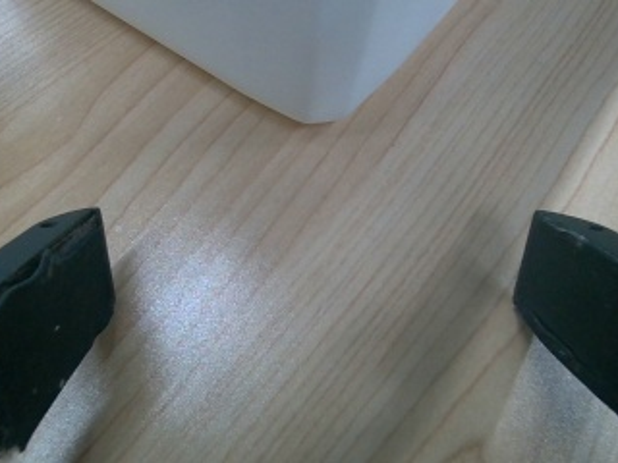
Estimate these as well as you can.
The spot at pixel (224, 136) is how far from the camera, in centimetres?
11.7 cm from the camera.
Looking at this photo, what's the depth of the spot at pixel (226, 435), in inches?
I'd say 3.5 in.
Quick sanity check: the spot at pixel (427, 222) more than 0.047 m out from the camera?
Yes.
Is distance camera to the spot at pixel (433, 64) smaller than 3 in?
No.
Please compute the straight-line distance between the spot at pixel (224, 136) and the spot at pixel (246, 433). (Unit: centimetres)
About 7.6 cm apart.
